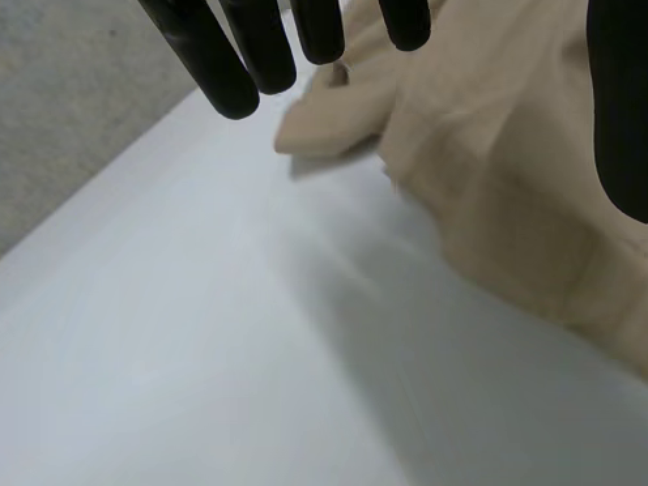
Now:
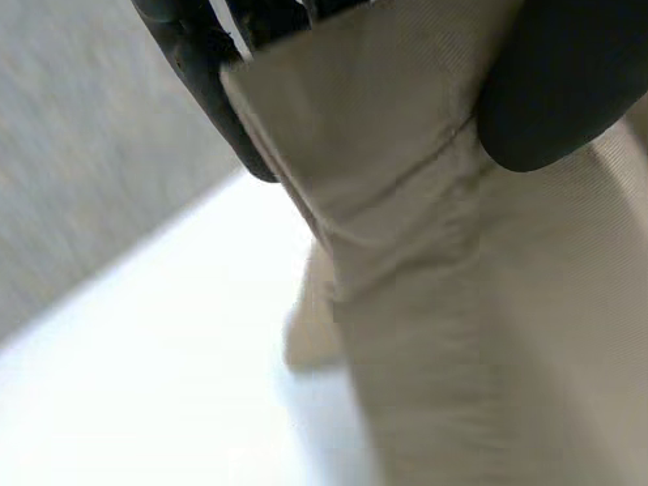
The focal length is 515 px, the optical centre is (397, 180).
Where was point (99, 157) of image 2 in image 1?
[93, 38]
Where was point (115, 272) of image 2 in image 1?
[125, 157]
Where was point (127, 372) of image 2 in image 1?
[138, 231]
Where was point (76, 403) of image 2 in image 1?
[93, 262]
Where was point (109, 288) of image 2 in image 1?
[119, 170]
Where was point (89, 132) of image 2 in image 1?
[78, 11]
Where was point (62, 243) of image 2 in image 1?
[68, 131]
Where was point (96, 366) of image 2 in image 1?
[109, 232]
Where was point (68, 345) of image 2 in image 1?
[84, 221]
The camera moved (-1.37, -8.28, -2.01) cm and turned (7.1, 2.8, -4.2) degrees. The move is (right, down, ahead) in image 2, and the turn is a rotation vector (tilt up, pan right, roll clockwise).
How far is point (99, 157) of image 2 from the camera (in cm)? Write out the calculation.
Same point in image 1: (93, 38)
Lens distortion: small
Without the rotation = (93, 38) rotated by (-7.1, -2.8, 4.2) degrees = (77, 79)
Disparity in y = 79 - 157 = -78 px
Pixels from centre = 79 - 180 = -101 px
Depth = (focal length * move down - pixels from centre * move ahead) / disparity = (515 * (-8.28) - (-101) * (-2.01)) / (-78) = (-4264.2 - 203.01) / (-78) = -4467.21 / (-78) = 57.3 cm
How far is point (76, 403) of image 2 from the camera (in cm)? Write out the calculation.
Same point in image 1: (93, 262)
Lens distortion: small
Without the rotation = (93, 262) rotated by (-7.1, -2.8, 4.2) degrees = (42, 308)
Disparity in y = 308 - 403 = -95 px
Pixels from centre = 308 - 180 = 128 px
Depth = (focal length * move down - pixels from centre * move ahead) / disparity = (515 * (-8.28) - 128 * (-2.01)) / (-95) = (-4264.2 - (-257.28)) / (-95) = -4006.92 / (-95) = 42.2 cm
